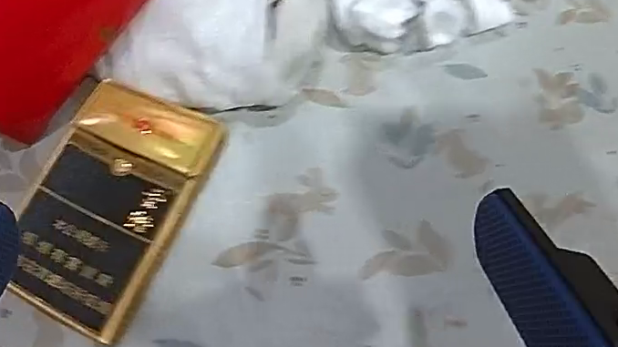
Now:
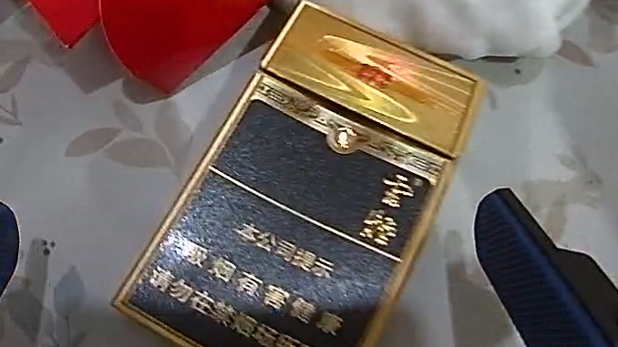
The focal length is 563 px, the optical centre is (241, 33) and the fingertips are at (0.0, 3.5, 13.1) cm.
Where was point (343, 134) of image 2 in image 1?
[120, 164]
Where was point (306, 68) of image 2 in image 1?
[101, 123]
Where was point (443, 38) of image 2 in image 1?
[200, 97]
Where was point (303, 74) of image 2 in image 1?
[98, 127]
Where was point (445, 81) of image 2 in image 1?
[190, 126]
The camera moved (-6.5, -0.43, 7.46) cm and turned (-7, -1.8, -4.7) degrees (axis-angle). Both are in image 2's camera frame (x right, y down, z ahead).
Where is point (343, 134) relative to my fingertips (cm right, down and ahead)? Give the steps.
Match in image 1: (120, 164)
Lens distortion: small
With the camera's turn undone = (120, 164) rotated by (7, 1.8, 4.7) degrees = (133, 83)
Disparity in x = 133 - 343 = -210 px
Pixels from centre = 133 - 241 = -108 px
Depth = (focal length * move right - pixels from centre * move ahead) / disparity = (563 * (-6.5) - (-108) * 7.46) / (-210) = (-3659.5 - (-805.68)) / (-210) = -2853.82 / (-210) = 13.6 cm
Right of the camera = (x - centre x) * depth / focal length = (343 - 241) * 13.6 / 563 = 2.5 cm
Down from the camera = (y - centre y) * depth / focal length = (134 - 33) * 13.6 / 563 = 2.4 cm
From the fingertips = (right, down, depth) - fingertips = (2.5, 2.4, 13.6) - (0.0, 3.5, 13.1) = (2.5, -1.1, 0.5) cm
Is that point where the fingertips would close? maybe
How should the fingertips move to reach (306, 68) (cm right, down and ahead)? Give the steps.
Match in image 1: (101, 123)
Lens distortion: small
With the camera's turn undone = (101, 123) rotated by (7, 1.8, 4.7) degrees = (117, 42)
Disparity in x = 117 - 306 = -189 px
Pixels from centre = 117 - 241 = -124 px
Depth = (focal length * move right - pixels from centre * move ahead) / disparity = (563 * (-6.5) - (-124) * 7.46) / (-189) = (-3659.5 - (-925.04)) / (-189) = -2734.46 / (-189) = 14.5 cm
Right of the camera = (x - centre x) * depth / focal length = (306 - 241) * 14.5 / 563 = 1.7 cm
Down from the camera = (y - centre y) * depth / focal length = (68 - 33) * 14.5 / 563 = 0.9 cm
From the fingertips = (right, down, depth) - fingertips = (1.7, 0.9, 14.5) - (0.0, 3.5, 13.1) = (1.7, -2.6, 1.4) cm
Is that point where the fingertips would close? no
